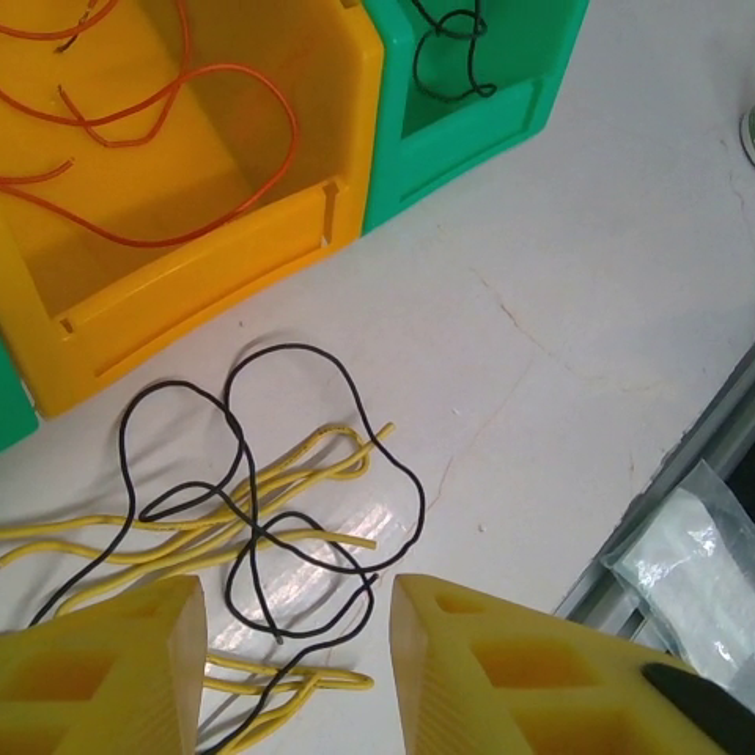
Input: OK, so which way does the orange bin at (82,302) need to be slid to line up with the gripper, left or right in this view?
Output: Right
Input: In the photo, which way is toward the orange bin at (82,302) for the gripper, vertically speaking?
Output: Up
